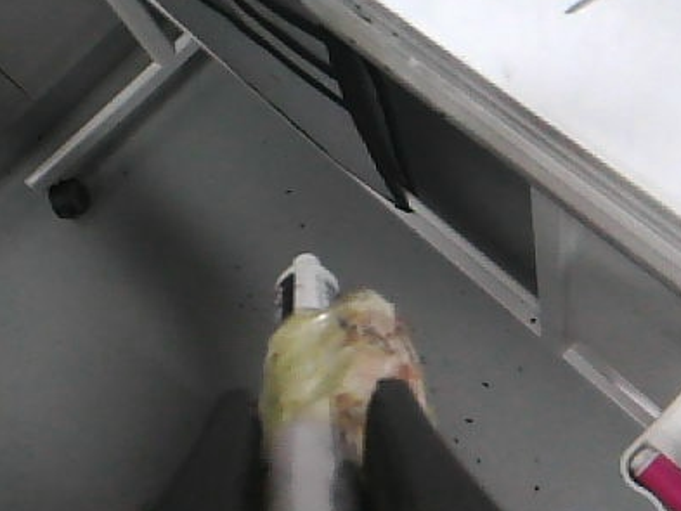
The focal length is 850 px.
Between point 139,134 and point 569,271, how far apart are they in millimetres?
1000

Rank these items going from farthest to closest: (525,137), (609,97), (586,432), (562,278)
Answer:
(586,432) > (562,278) > (525,137) > (609,97)

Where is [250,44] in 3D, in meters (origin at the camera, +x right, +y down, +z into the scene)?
(-0.067, -0.158, 0.627)

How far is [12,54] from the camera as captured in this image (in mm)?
1193

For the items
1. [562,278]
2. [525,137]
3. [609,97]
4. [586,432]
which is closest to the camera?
[609,97]

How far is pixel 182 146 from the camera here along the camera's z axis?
1345mm

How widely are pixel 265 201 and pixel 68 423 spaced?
432 millimetres

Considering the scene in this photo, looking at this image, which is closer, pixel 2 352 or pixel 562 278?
pixel 562 278

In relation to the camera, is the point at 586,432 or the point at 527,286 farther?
the point at 586,432

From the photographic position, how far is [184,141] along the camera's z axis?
53.05 inches

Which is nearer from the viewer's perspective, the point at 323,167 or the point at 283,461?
the point at 283,461

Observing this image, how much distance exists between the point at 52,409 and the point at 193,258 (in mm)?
298

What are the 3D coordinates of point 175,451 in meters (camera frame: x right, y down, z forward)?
(-0.227, 0.270, 1.177)

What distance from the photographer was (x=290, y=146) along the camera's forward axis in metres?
1.304

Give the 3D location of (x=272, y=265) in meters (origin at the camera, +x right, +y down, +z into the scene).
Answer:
(-0.100, 0.015, 1.247)

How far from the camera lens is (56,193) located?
1.319m

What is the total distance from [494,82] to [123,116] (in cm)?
112.2

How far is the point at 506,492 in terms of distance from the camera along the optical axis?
41.57 inches

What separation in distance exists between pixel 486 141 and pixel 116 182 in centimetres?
113.9

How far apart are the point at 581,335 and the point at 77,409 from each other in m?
0.848

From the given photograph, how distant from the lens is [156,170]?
4.396 ft

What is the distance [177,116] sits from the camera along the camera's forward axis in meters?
1.364

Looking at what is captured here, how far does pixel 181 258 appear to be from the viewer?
4.203 ft
